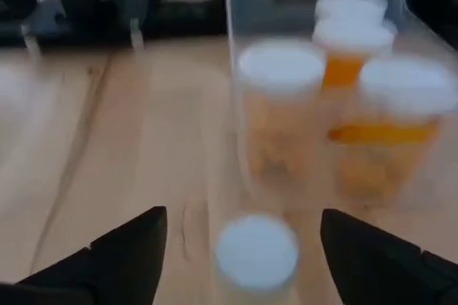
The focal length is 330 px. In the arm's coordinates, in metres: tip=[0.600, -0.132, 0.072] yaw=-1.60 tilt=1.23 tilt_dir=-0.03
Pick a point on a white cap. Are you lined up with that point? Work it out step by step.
White cap: pixel (255, 246)
Going straight down, the gripper lands at: (251, 226)
Error right in the picture: about 0.000 m
Error up in the picture: about -0.008 m
Picture right, in the arm's axes = (cos(yaw), sin(yaw)) = (cos(-1.60), sin(-1.60)) = (-0.029, -1.000)
Picture up, in the arm's axes = (-sin(yaw), cos(yaw)) = (1.000, -0.029)
Move = error right * picture right + error up * picture up = 0.000 * (-0.029, -1.000) + (-0.008) * (1.000, -0.029) = (-0.008, 0.000) m
Target = tip + move = (0.600, -0.132) + (-0.008, 0.000) = (0.592, -0.132) m
Length of the move = sqrt((-0.008)^2 + 0.000^2) = 0.008 m
Lined up (within 0.02 m)? 0.008 < 0.02, so yes
